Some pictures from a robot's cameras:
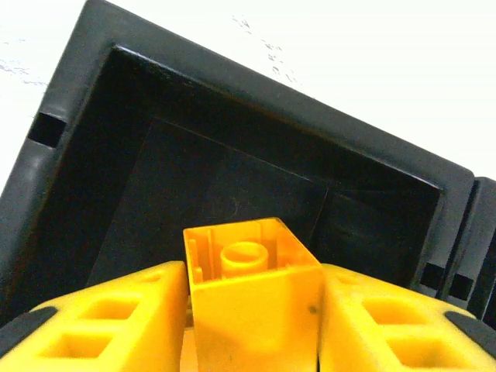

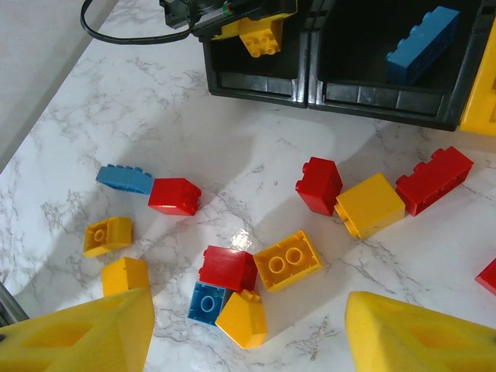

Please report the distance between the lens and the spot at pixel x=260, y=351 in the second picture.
24.8 cm
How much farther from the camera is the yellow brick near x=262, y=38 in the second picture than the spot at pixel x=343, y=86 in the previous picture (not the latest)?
12.3 cm
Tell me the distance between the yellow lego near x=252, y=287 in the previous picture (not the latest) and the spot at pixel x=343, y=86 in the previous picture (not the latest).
13.3 cm
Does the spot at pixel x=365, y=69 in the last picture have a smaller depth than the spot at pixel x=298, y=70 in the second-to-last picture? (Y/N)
N
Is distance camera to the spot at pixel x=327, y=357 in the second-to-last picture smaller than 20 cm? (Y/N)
Y
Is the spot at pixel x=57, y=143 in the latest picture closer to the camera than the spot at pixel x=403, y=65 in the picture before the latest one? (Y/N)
N
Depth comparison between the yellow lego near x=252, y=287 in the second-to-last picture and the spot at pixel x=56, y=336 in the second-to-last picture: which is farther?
the yellow lego near x=252, y=287 in the second-to-last picture
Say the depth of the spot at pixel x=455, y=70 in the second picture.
26.4 cm
